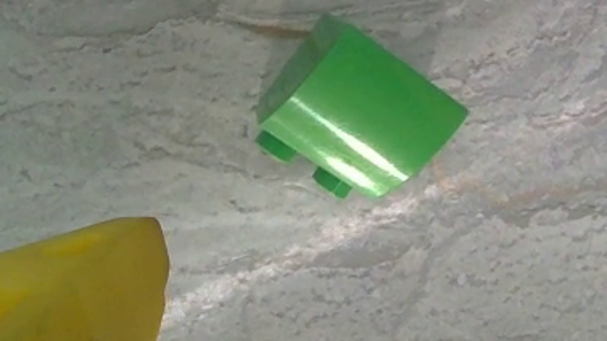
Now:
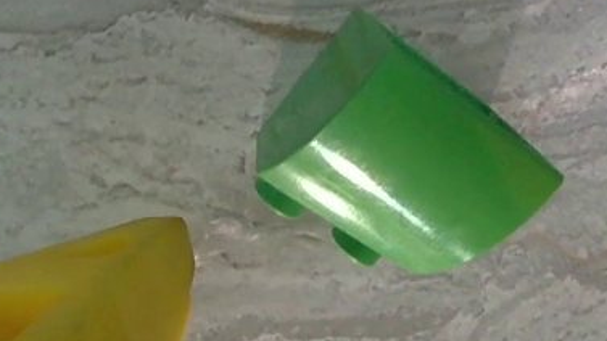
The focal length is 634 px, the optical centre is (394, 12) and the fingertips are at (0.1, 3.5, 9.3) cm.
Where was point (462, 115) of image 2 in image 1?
[398, 74]
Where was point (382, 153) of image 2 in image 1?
[342, 102]
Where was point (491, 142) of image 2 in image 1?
[419, 91]
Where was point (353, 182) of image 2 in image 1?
[322, 125]
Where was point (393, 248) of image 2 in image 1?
[355, 174]
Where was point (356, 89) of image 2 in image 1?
[322, 57]
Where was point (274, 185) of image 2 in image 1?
[270, 134]
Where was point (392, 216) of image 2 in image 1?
[352, 149]
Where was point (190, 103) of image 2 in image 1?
[207, 85]
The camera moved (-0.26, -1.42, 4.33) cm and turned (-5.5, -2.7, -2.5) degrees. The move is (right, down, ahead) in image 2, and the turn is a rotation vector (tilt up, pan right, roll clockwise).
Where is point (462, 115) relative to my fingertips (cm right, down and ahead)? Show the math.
Match in image 1: (398, 74)
Lens distortion: small
Without the rotation = (398, 74) rotated by (5.5, 2.7, 2.5) degrees = (426, 14)
Disparity in y = 14 - 115 = -101 px
Pixels from centre = 14 - 12 = 2 px
Depth = (focal length * move down - pixels from centre * move ahead) / disparity = (634 * (-1.42) - 2 * 4.33) / (-101) = (-900.28 - 8.66) / (-101) = -908.94 / (-101) = 9.0 cm
Right of the camera = (x - centre x) * depth / focal length = (462 - 394) * 9.0 / 634 = 1.0 cm
Down from the camera = (y - centre y) * depth / focal length = (115 - 12) * 9.0 / 634 = 1.5 cm
From the fingertips = (right, down, depth) - fingertips = (1.0, 1.5, 9.0) - (0.1, 3.5, 9.3) = (0.9, -2.0, -0.3) cm
Between the fingers? no
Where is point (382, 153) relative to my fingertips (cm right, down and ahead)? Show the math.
Match in image 1: (342, 102)
Lens distortion: small
Without the rotation = (342, 102) rotated by (5.5, 2.7, 2.5) degrees = (370, 39)
Disparity in y = 39 - 153 = -114 px
Pixels from centre = 39 - 12 = 27 px
Depth = (focal length * move down - pixels from centre * move ahead) / disparity = (634 * (-1.42) - 27 * 4.33) / (-114) = (-900.28 - 116.91) / (-114) = -1017.19 / (-114) = 8.9 cm
Right of the camera = (x - centre x) * depth / focal length = (382 - 394) * 8.9 / 634 = -0.2 cm
Down from the camera = (y - centre y) * depth / focal length = (153 - 12) * 8.9 / 634 = 2.0 cm
From the fingertips = (right, down, depth) - fingertips = (-0.2, 2.0, 8.9) - (0.1, 3.5, 9.3) = (-0.3, -1.5, -0.4) cm
Between the fingers? maybe
